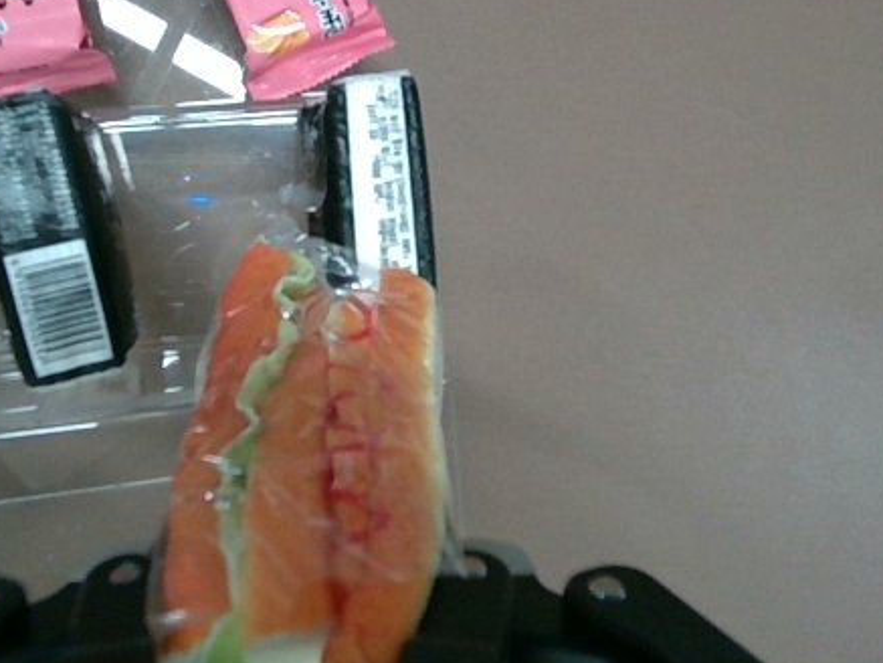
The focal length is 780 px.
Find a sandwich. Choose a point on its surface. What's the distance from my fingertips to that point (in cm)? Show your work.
Where the fingertips would meet: at (321, 499), depth ≈ 15.5 cm
Sandwich: at (306, 532), depth ≈ 10.5 cm
Forward = object depth - fingertip depth = 10.5 - 15.5 = -5.0 cm
Right of the fingertips ≈ 0.1 cm
Down from the fingertips ≈ -1.3 cm
Distance = √(forward² + right² + down²) = √((-5.0)² + 0.1² + (-1.3)²) = 5.2 cm
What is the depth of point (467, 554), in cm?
11.1
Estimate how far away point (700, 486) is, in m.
0.392
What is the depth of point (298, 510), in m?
0.107
